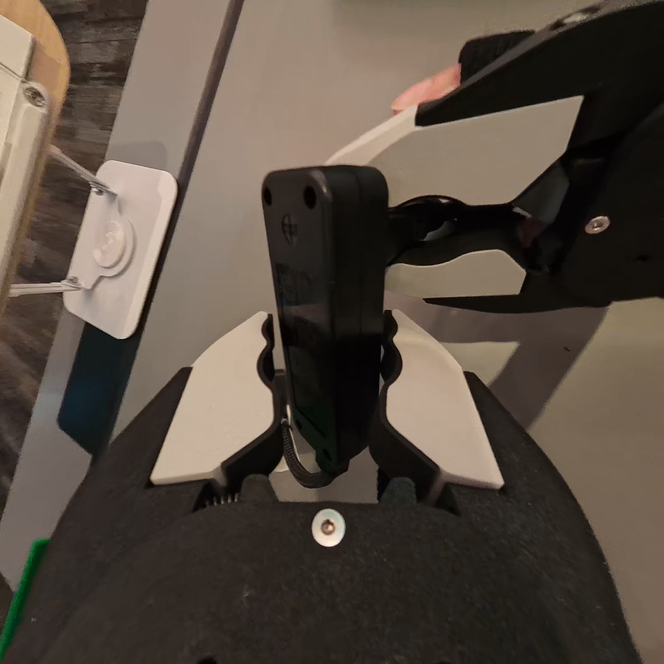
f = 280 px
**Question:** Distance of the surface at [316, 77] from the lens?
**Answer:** about 11.4 in

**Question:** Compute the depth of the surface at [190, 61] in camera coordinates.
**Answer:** about 14.0 in

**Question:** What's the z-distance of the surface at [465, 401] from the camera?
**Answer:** about 3.2 in

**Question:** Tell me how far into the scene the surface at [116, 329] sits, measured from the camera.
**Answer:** about 14.7 in

